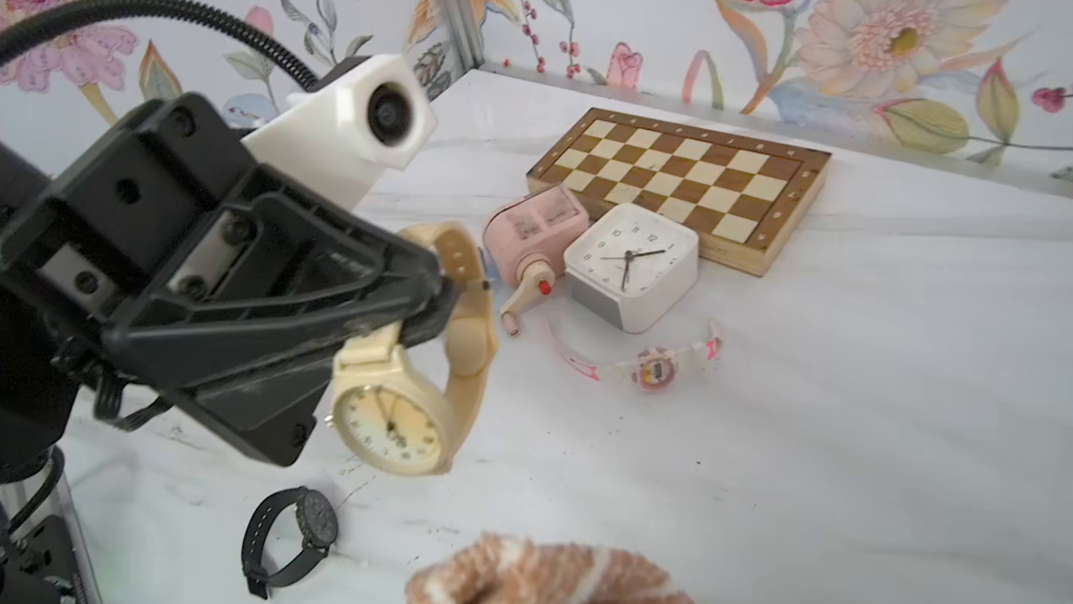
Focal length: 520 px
[request] If the image were mistakenly rotated 180 degrees, which side of centre would the black watch at [315, 512] land on, left or right?
[reply] right
[request] Which of the black watch at [315, 512] or the beige watch at [402, 421] has the larger y coordinate if y increases upward in the image?
[reply] the beige watch
[request] Is less or more of the black watch at [315, 512] found on the photo's right half than on its left half?
[reply] less
